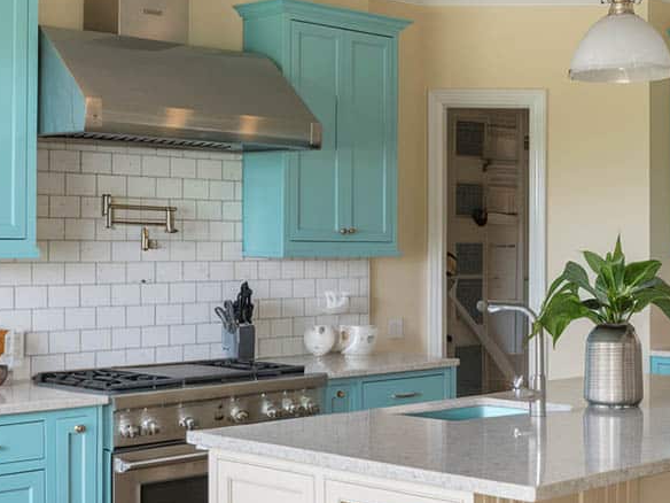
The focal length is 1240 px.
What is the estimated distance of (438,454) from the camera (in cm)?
307

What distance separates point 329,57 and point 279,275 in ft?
3.51

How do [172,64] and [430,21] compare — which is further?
[430,21]

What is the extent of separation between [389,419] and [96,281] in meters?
2.04

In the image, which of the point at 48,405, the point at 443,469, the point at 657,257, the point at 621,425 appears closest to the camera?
the point at 443,469

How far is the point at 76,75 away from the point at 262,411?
1.51m

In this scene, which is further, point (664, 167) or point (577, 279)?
point (664, 167)

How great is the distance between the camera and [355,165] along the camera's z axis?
19.6ft

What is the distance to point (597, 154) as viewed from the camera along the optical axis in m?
6.68

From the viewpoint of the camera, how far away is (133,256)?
548cm

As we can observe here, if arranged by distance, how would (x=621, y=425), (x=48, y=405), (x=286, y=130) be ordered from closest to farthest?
(x=621, y=425), (x=48, y=405), (x=286, y=130)

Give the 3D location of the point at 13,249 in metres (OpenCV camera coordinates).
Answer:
(-1.18, 0.00, 4.73)

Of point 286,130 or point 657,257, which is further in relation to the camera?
point 657,257

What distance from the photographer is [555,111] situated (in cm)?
678

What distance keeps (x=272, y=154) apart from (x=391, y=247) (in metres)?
0.86

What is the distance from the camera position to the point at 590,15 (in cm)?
674

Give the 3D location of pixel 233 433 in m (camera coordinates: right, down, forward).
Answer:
(-0.28, 0.50, 3.44)

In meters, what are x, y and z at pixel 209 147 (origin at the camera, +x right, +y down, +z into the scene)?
(-0.55, -0.46, 5.60)

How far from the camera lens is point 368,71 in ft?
19.8

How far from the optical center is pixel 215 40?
579 centimetres

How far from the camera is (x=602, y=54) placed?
12.6 ft

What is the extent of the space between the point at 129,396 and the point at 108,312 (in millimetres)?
811

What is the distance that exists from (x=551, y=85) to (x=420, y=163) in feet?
2.75
